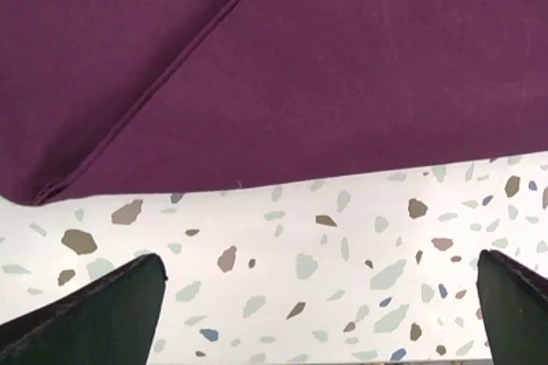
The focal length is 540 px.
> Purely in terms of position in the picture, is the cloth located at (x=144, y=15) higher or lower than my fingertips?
Higher.
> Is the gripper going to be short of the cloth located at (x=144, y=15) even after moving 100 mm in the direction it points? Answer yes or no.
Yes.
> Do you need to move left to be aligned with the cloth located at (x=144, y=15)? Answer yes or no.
Yes.
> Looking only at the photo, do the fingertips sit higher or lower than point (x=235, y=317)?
Higher.
